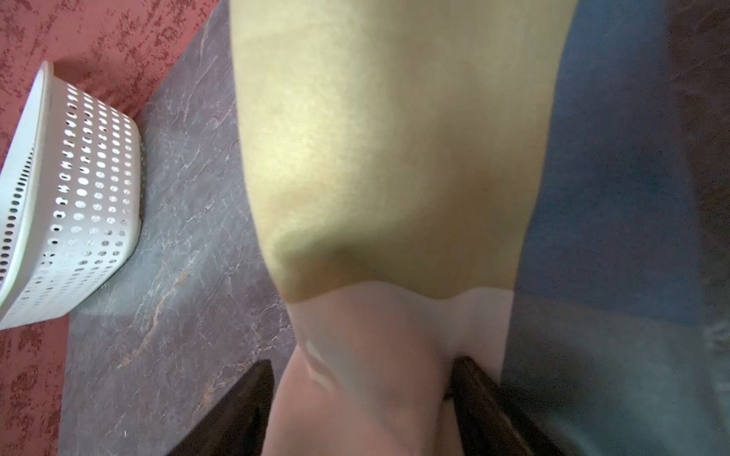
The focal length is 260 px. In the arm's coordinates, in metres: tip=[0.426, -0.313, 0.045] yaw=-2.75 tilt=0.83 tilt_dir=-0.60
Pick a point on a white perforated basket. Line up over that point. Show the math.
White perforated basket: at (69, 178)
Where the gripper would land: (397, 350)
Gap right in the picture ≈ -0.306 m
Gap up in the picture ≈ 0.123 m
Picture right, in the arm's axes = (cos(yaw), sin(yaw)) = (cos(-2.75), sin(-2.75)) = (-0.924, -0.382)
Picture up, in the arm's axes = (-sin(yaw), cos(yaw)) = (0.382, -0.924)
Move = gap right × picture right + gap up × picture up = -0.306 × (-0.924, -0.382) + 0.123 × (0.382, -0.924) = (0.330, 0.003) m
New position = tip + move = (0.426, -0.313) + (0.330, 0.003) = (0.756, -0.310) m
Distance to move = √(0.330² + 0.003²) = 0.330 m
Lined up already (within 0.02 m)? 0.330 ≥ 0.02, so no
